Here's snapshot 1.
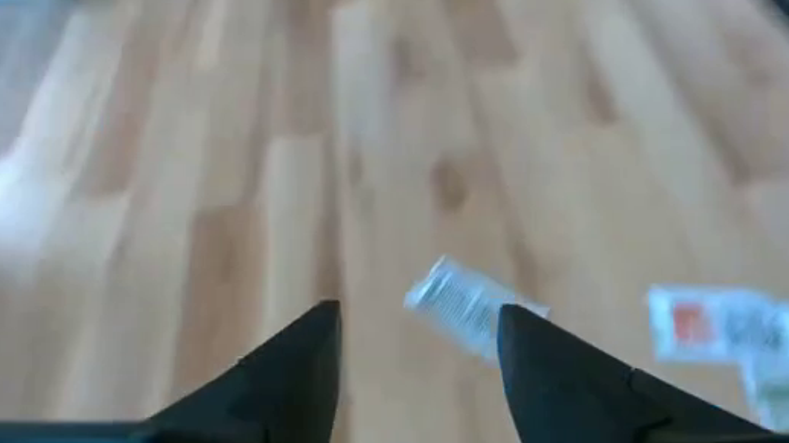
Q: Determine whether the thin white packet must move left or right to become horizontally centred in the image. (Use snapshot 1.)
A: left
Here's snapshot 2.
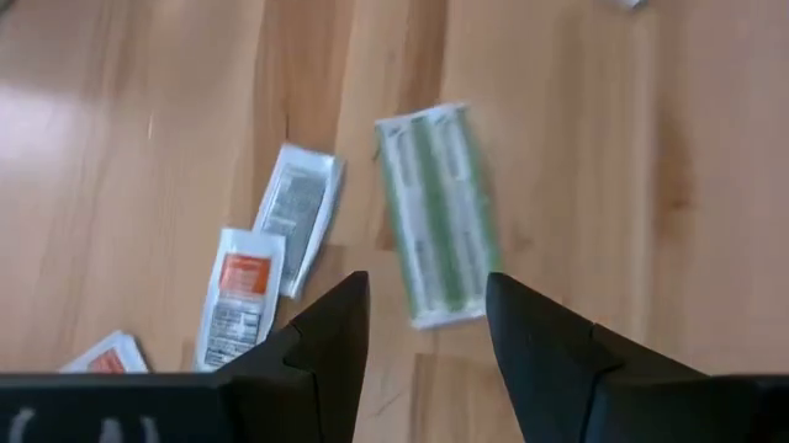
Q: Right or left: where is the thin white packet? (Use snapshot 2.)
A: left
